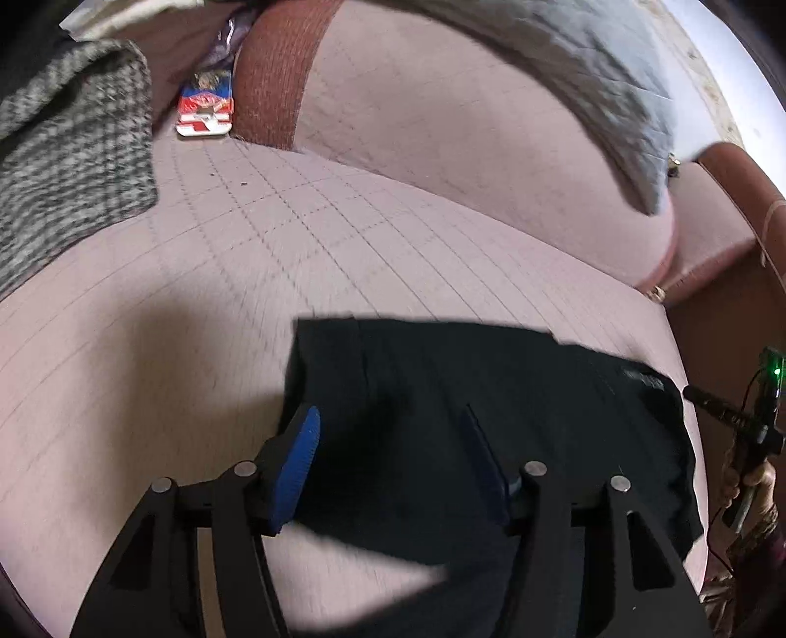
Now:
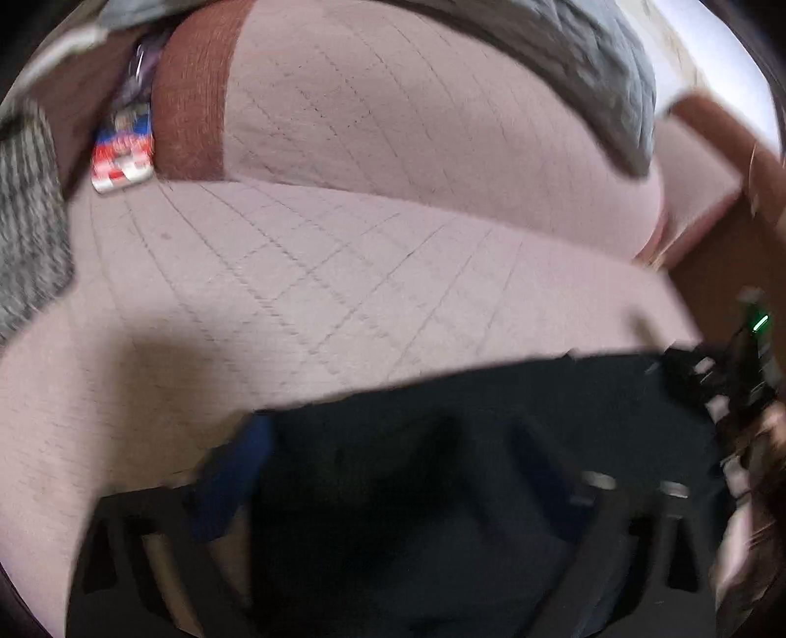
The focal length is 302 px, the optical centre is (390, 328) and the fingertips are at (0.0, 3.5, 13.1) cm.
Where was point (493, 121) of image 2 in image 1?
[523, 141]
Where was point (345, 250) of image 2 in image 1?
[387, 222]
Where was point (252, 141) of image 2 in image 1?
[321, 123]
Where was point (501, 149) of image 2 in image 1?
[526, 165]
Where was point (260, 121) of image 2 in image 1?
[331, 108]
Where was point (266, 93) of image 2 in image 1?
[340, 86]
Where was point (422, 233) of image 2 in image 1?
[448, 222]
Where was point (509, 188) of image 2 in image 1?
[527, 199]
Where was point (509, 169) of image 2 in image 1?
[529, 182]
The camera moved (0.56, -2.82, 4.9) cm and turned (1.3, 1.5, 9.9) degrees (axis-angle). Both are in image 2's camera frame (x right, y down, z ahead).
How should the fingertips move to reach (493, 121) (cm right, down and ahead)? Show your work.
Same point in image 1: (523, 141)
Lens distortion: too large to triangulate
Depth ≈ 21.7 cm
Right of the camera ≈ 9.5 cm
Down from the camera ≈ -19.0 cm
Offset = (right, down, depth) − fingertips = (9.5, -19.0, 21.7) − (0.0, 3.5, 13.1) = (9.5, -22.5, 8.6) cm
Between the fingers? no
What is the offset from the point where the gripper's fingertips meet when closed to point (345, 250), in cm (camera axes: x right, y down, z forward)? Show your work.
Same point in image 1: (387, 222)
Lens distortion: too large to triangulate
Depth ≈ 18.0 cm
Right of the camera ≈ -2.7 cm
Down from the camera ≈ -4.8 cm
Offset = (right, down, depth) − fingertips = (-2.7, -4.8, 18.0) − (0.0, 3.5, 13.1) = (-2.7, -8.3, 4.9) cm
Between the fingers? no
